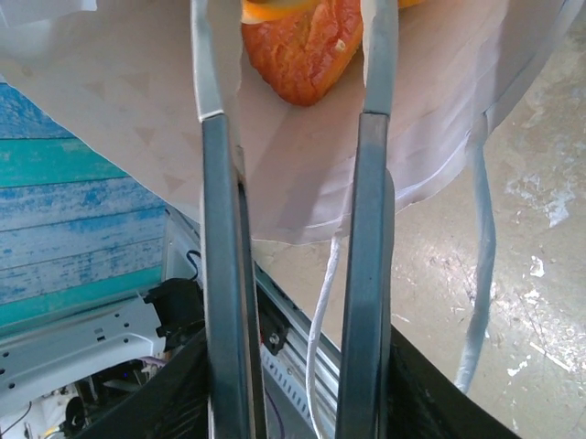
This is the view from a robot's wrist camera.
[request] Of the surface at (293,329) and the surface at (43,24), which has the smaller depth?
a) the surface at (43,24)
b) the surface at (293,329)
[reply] a
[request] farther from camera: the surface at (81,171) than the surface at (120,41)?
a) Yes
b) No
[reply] a
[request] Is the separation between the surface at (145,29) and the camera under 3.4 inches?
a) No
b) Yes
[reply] a
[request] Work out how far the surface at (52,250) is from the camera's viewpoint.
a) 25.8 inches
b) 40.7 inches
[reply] a
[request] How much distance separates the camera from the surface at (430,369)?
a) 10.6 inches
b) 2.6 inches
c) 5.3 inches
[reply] b
